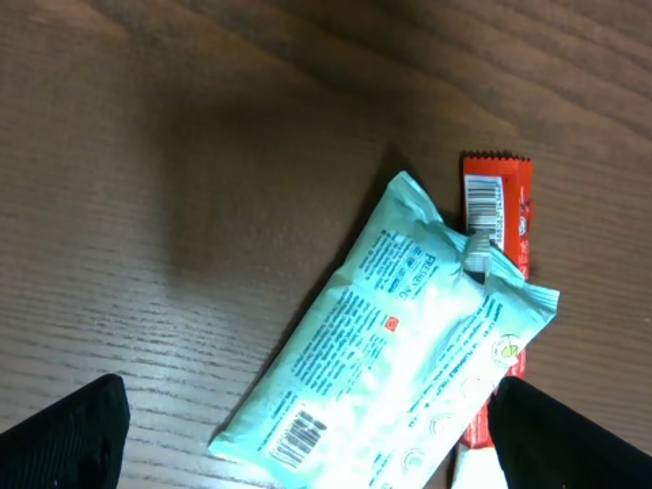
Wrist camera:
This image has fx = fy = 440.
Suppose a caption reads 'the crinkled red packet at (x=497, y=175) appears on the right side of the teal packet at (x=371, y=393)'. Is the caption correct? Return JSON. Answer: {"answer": "yes"}
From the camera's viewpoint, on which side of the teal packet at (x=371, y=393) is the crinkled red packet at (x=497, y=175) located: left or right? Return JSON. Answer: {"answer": "right"}
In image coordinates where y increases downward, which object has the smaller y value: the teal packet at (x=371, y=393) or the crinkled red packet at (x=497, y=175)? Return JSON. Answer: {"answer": "the crinkled red packet"}
